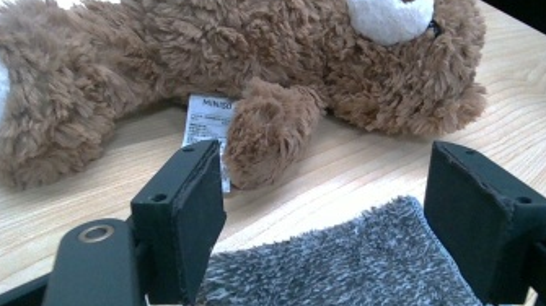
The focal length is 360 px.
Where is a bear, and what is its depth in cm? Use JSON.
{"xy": [227, 65], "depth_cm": 21.2}
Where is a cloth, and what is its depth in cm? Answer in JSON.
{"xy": [349, 300], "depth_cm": 16.1}
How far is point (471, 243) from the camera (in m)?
0.085
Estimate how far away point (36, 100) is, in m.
0.166
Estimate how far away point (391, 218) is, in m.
0.198
